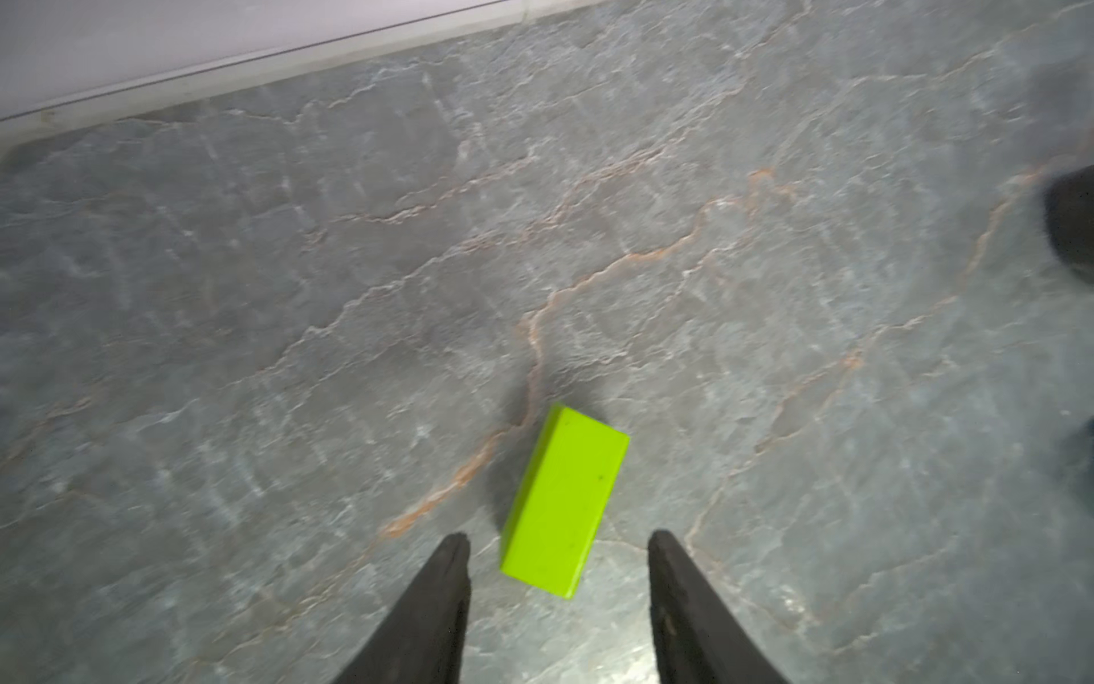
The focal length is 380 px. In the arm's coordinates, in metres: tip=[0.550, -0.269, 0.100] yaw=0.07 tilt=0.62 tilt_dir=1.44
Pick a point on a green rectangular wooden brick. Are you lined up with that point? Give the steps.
Green rectangular wooden brick: pixel (548, 533)
Going straight down, the gripper lands at: (533, 501)
Gap right in the image ≈ 0.005 m
Gap up in the image ≈ -0.010 m
Image right, in the arm's axes = (cos(yaw), sin(yaw)) = (cos(0.07), sin(0.07)) = (0.998, 0.070)
Image up, in the arm's axes = (-sin(yaw), cos(yaw)) = (-0.070, 0.998)
Move = gap right * image right + gap up * image up = 0.005 * (0.998, 0.070) + (-0.010) * (-0.070, 0.998) = (0.006, -0.010) m
Target = tip + move = (0.550, -0.269) + (0.006, -0.010) = (0.556, -0.279) m
Length of the move = sqrt(0.006^2 + (-0.010)^2) = 0.012 m
Lined up (within 0.02 m)? 0.012 < 0.02, so yes
